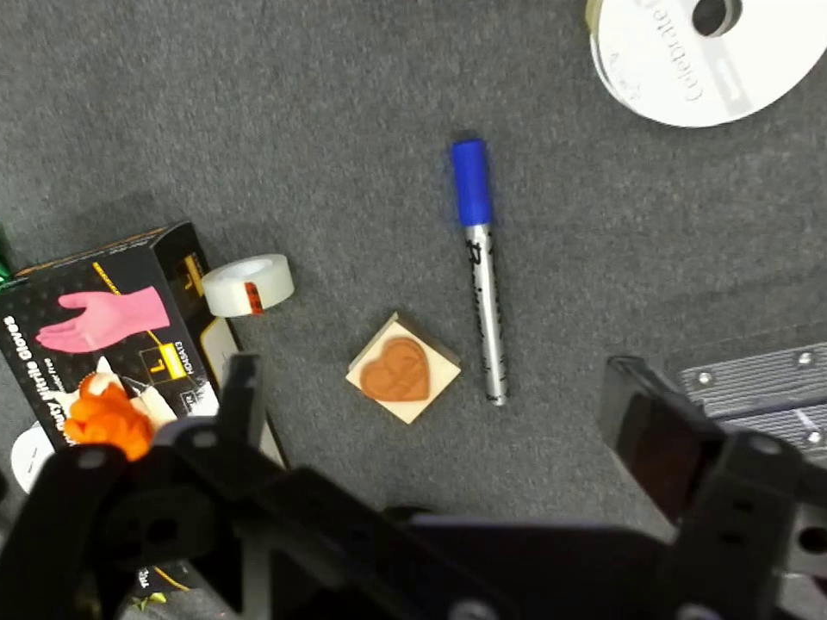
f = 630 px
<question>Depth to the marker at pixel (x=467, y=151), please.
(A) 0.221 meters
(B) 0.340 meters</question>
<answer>B</answer>
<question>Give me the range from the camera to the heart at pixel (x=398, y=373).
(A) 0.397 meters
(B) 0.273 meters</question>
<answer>A</answer>
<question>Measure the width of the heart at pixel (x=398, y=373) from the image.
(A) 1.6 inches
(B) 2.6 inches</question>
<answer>A</answer>
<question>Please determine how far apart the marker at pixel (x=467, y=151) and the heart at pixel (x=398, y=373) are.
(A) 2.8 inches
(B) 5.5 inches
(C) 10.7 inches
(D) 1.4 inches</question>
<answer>B</answer>
